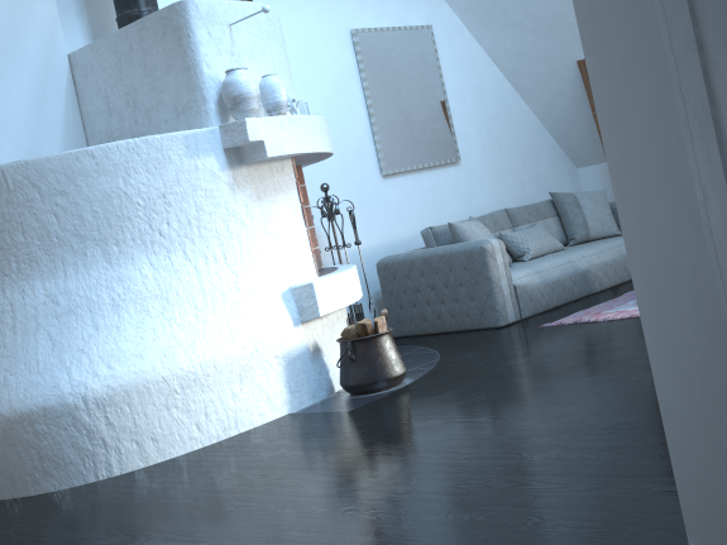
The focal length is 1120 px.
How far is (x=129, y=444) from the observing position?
5364mm

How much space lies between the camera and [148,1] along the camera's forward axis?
6.90 metres

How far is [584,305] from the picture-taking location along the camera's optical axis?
795cm

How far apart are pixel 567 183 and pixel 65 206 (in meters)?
6.09

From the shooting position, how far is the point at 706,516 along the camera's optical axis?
94.5 inches

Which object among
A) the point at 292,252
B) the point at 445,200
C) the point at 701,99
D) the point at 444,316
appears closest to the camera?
the point at 701,99

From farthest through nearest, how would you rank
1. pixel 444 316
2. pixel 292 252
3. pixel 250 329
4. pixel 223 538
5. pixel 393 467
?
pixel 444 316, pixel 292 252, pixel 250 329, pixel 393 467, pixel 223 538

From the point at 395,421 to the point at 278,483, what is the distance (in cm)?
90

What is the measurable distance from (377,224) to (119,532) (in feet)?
16.1

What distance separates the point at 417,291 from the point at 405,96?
73.4 inches

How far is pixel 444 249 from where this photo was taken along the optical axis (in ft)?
26.1

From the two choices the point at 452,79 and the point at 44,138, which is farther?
the point at 452,79

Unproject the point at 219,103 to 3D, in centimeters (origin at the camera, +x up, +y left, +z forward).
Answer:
(93, 79, 609)

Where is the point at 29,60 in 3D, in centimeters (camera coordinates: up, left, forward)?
(127, 200, 664)

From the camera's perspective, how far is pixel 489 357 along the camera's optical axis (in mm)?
6503

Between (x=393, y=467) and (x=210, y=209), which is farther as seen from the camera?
(x=210, y=209)

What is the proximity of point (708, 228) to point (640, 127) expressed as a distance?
1.31 ft

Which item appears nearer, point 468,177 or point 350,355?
point 350,355

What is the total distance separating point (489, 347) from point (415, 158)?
2.66 meters

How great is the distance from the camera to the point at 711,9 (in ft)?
5.36

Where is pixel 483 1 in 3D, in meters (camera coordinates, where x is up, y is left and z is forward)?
(2.32, -1.03, 9.53)

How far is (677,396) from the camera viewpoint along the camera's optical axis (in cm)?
242

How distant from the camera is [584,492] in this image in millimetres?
3430
